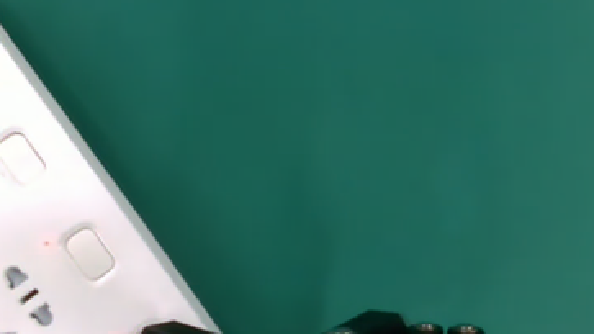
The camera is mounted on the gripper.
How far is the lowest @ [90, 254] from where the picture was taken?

It's about 268mm away.

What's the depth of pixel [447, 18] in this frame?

I'd say 302mm.

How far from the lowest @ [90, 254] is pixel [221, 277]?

Around 55mm.

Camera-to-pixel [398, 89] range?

301mm or so.

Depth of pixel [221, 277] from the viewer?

Pixel [221, 277] sits about 297mm away.

